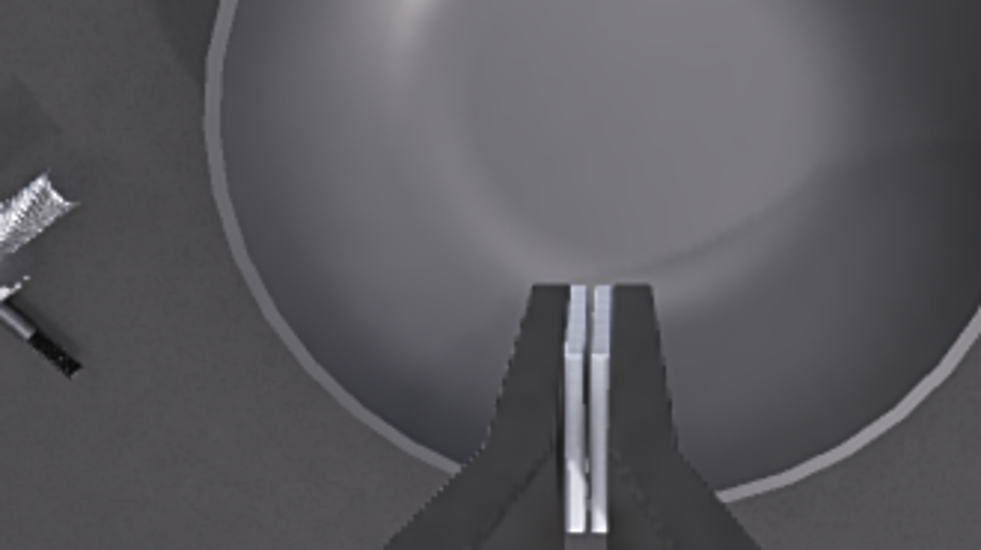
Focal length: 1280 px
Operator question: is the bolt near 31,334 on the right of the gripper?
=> No
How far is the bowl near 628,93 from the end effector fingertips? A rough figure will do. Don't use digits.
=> One hundred forty-one millimetres
